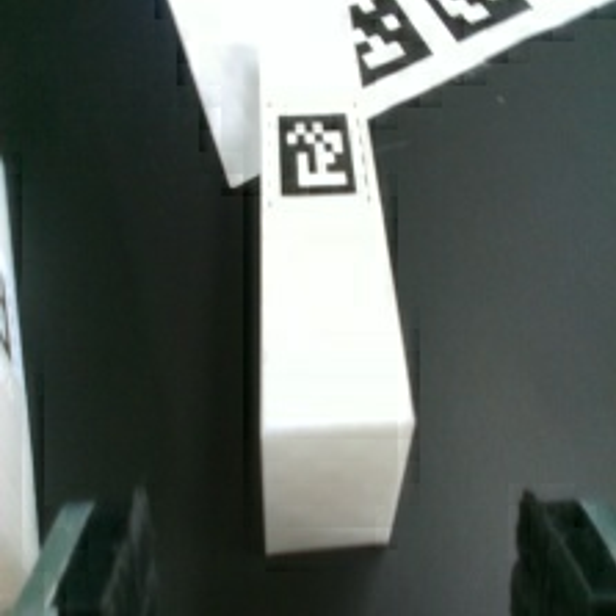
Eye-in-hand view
(1) Compute the depth of the loose leg @ (327,330) in camera coordinates. Answer in metres. Answer in JSON.
Solution: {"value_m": 0.092}
(2) If I'm looking through this camera, how far away is the point at (479,42) (metres)? Answer in JSON.
Solution: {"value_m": 0.198}
(3) What's the distance to the point at (473,233) from the camera position (metres)? Answer in JSON.
Solution: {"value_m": 0.150}
(4) Is the point at (385,67) at less than 0.4 m from the camera? Answer in JSON.
Solution: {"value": true}
(5) If you measured from the camera, how much farther would the point at (440,183) be than the point at (92,476) (metres)? Answer in JSON.
Solution: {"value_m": 0.047}
(6) What depth would a depth sensor at the camera report for the point at (379,562) (metres)? Answer in JSON.
Solution: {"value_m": 0.105}
(7) Give me the range from the camera to the point at (567,106). Answer in metres. Answer in JSON.
Solution: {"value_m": 0.181}
